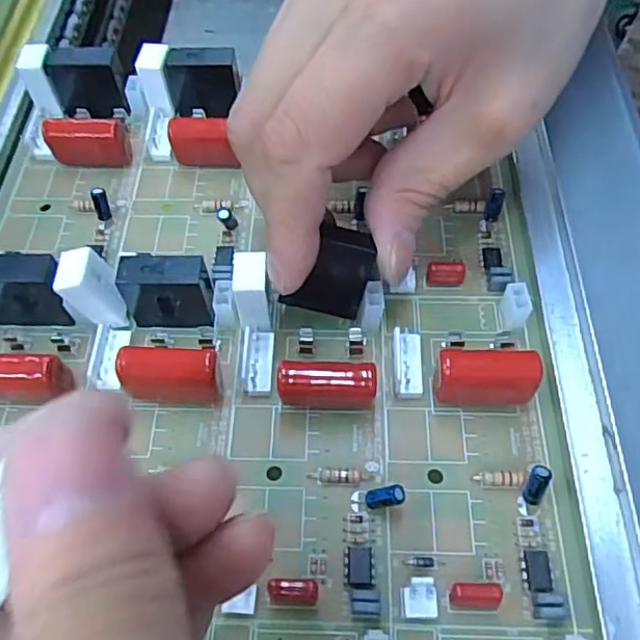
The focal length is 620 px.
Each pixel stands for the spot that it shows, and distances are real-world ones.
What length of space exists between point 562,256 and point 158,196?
0.460ft

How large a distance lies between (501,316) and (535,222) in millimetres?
37

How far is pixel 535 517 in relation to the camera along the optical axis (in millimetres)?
162

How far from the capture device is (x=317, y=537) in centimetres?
16.1

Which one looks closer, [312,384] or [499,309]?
[312,384]

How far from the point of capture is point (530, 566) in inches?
6.03

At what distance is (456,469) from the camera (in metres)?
0.170

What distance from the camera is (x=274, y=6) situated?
460 millimetres

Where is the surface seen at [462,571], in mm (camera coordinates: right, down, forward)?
(36, 64, 156)

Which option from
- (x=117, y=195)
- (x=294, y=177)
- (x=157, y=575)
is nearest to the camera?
(x=157, y=575)

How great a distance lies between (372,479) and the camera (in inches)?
6.63

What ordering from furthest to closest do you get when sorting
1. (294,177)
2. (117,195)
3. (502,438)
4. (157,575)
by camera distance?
(117,195), (502,438), (294,177), (157,575)

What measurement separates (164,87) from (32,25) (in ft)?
0.294

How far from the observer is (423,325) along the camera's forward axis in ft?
0.635

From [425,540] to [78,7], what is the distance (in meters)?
0.281

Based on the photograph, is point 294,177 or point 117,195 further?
point 117,195

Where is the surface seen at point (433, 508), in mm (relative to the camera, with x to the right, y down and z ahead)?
(30, 50, 165)

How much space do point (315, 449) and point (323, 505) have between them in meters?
0.016

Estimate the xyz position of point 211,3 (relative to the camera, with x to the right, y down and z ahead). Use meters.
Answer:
(-0.082, -0.238, 0.466)

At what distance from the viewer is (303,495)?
167 millimetres

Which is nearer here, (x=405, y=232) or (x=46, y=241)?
(x=405, y=232)

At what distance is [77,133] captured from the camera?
22.0 cm
